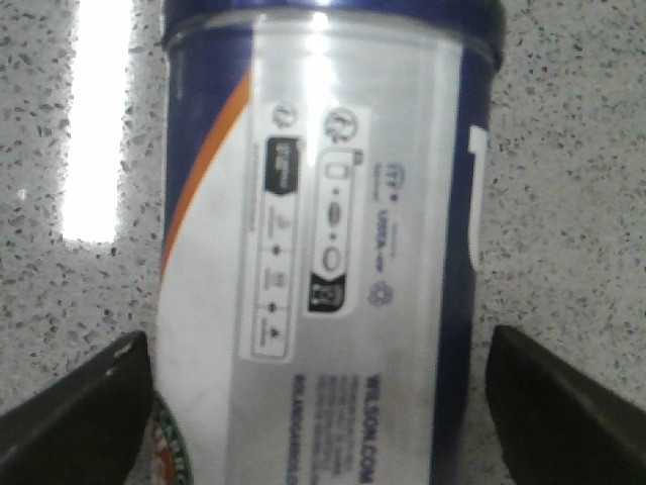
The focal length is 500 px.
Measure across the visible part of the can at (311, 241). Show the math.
Actual span ≈ 5.5 cm
Edges: (166, 237), (477, 246)
Span in pixels = √((477 - 166)² + (246 - 237)²) = 311 px
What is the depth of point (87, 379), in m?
0.09
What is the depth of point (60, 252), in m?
0.14
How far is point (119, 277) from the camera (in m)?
0.15
